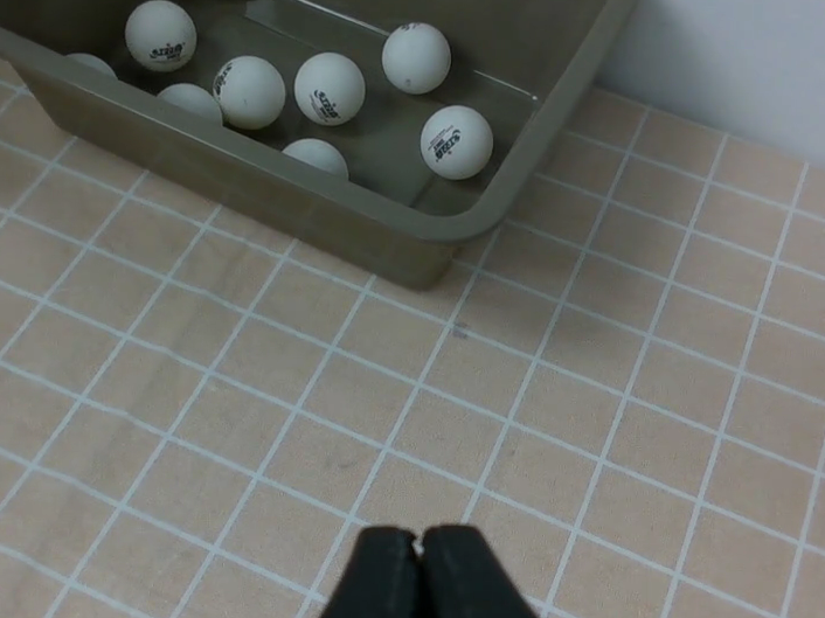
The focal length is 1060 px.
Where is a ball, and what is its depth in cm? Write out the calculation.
Location: (327, 81)
Opposite edges: (293, 89), (365, 89)
Apparent size = 365 - 293 = 72 px
Actual size ≈ 4.0 cm
Depth = focal length × actual size / apparent size = 1060 × 4.0 / 72 = 58.9 cm
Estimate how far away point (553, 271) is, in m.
0.566
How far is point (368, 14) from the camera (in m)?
0.657
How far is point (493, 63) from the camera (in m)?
0.640
